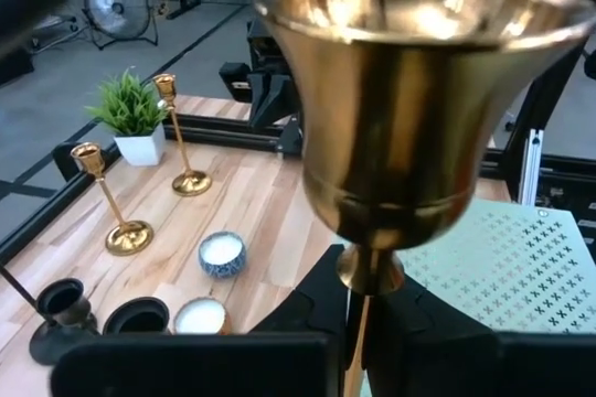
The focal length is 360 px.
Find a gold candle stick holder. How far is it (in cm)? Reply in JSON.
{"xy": [130, 236], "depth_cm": 54.8}
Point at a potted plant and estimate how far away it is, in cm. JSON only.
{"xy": [130, 111], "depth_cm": 61.6}
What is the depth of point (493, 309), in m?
0.31
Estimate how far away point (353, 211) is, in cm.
6.3
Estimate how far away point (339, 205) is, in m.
0.06
